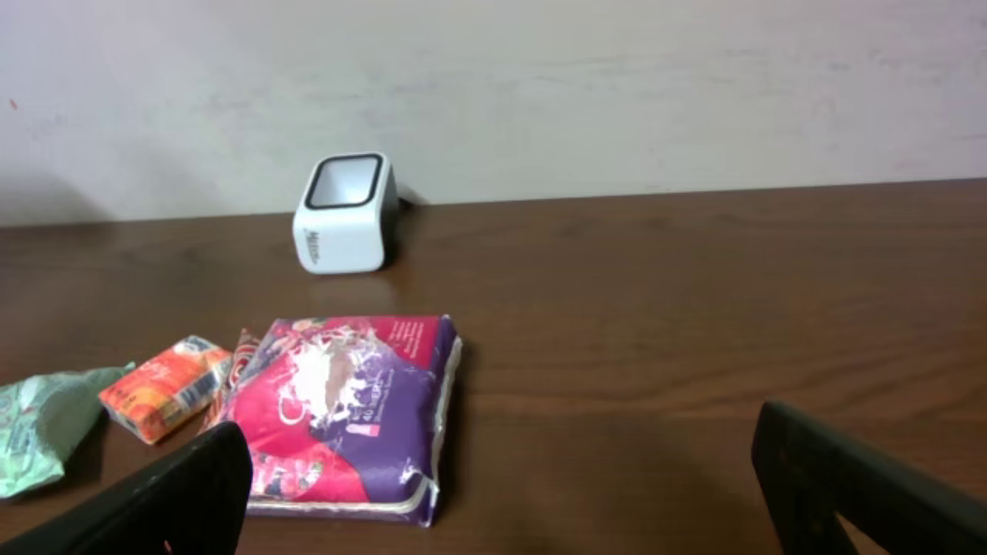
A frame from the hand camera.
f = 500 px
If you kept only the pixel columns with index above width / 2, would the orange snack packet at column 156, row 398 still be visible? -> no
If I tell the robot to shift its gripper leftward in the camera frame, will that help it reach the green packet at column 50, row 403? -> yes
